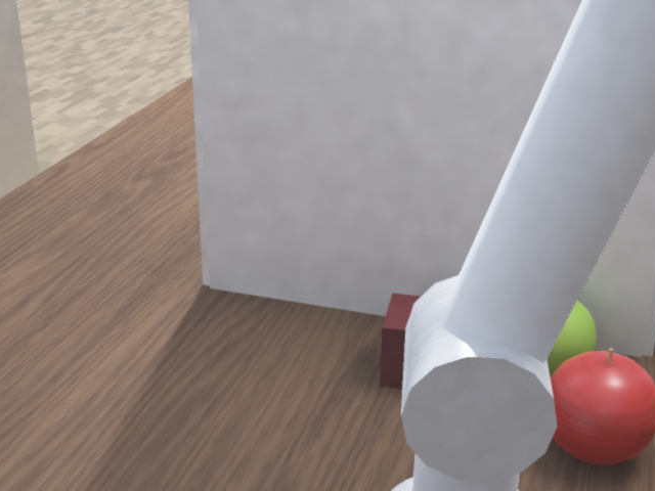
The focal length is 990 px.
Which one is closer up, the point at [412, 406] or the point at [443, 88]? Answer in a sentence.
I'd say the point at [412, 406].
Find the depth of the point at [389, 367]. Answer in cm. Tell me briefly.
Approximately 68.7 cm.
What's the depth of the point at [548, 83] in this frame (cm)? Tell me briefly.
Depth: 41.5 cm.
